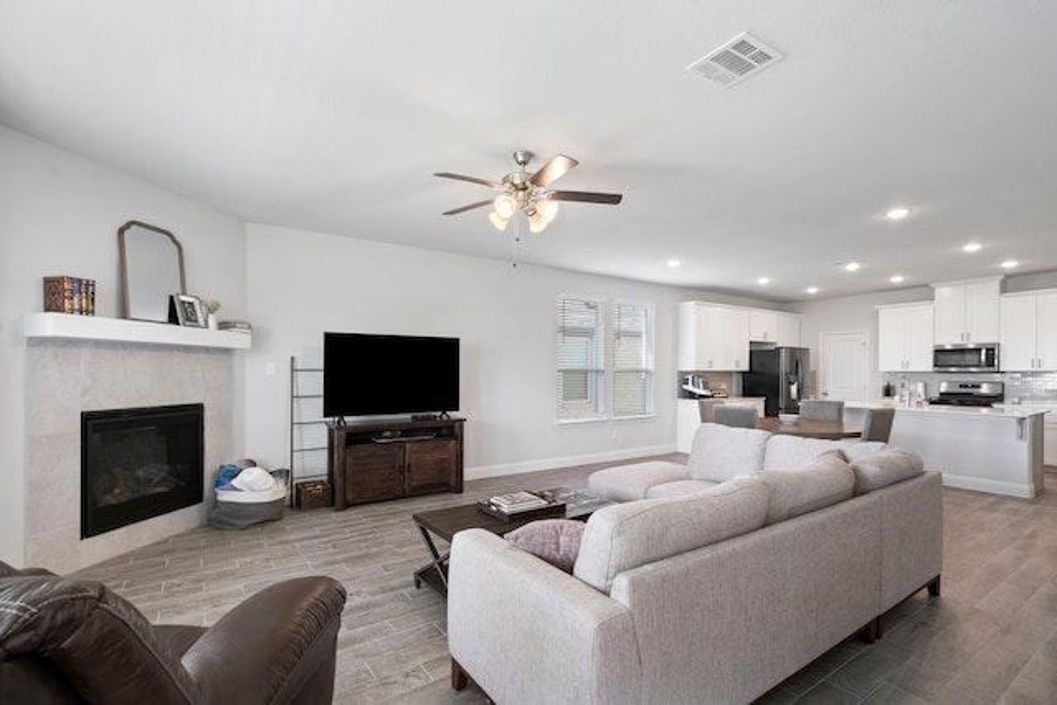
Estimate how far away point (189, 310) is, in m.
3.787
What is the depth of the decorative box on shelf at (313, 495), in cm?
448.8
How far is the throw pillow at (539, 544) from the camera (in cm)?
186.3
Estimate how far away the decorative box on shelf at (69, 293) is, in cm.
298.2
